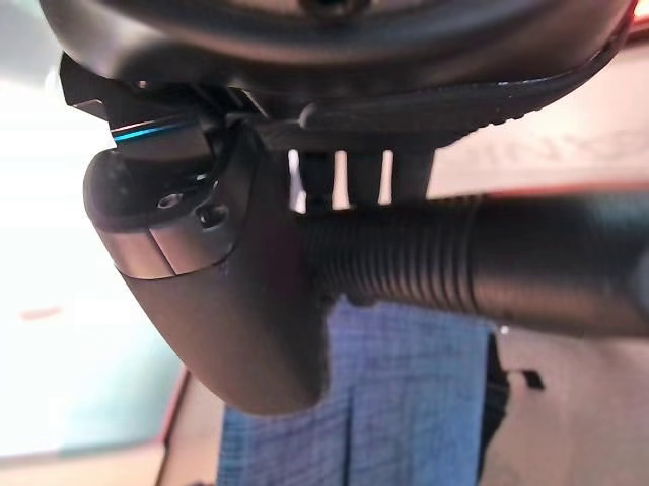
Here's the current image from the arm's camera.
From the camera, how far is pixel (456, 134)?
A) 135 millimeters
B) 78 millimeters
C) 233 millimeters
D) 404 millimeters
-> B)
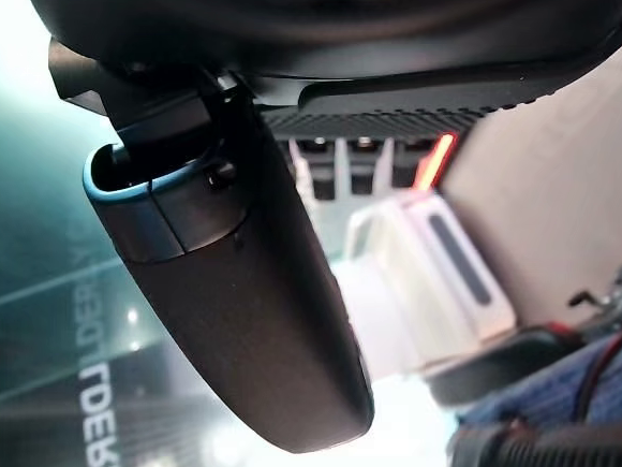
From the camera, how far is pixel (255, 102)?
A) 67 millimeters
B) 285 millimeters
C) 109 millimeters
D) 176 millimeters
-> A)
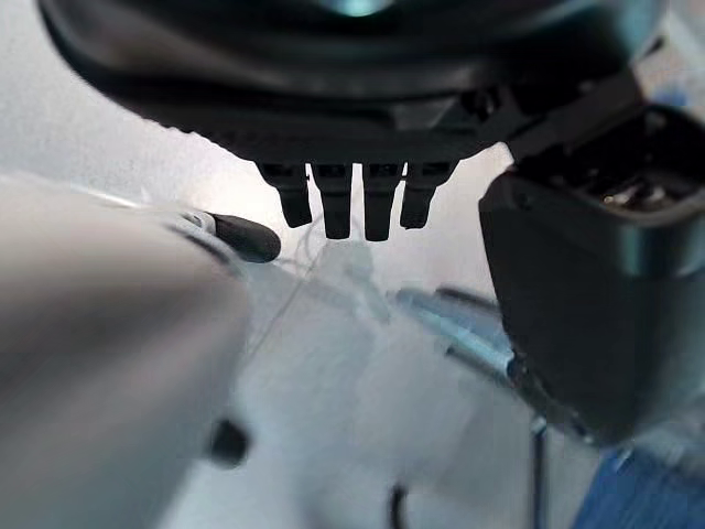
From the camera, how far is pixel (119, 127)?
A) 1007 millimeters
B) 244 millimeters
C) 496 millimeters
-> C)
